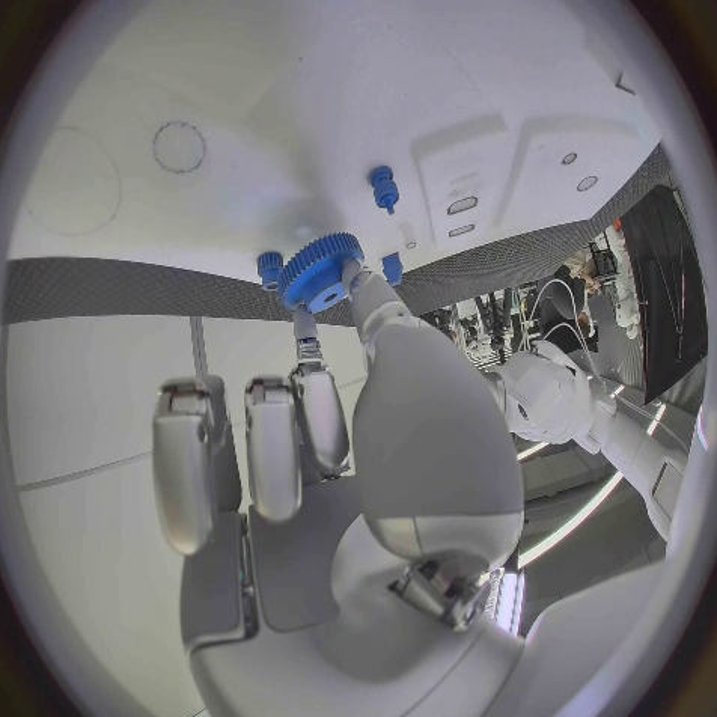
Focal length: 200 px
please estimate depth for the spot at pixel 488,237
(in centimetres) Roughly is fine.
19 cm

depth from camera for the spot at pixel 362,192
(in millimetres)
113 mm

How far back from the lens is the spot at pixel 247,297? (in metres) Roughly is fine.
0.22 m

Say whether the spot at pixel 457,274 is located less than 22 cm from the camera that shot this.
no

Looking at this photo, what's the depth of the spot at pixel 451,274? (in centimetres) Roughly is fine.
32 cm

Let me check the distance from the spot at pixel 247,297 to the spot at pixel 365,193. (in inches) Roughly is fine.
7 in

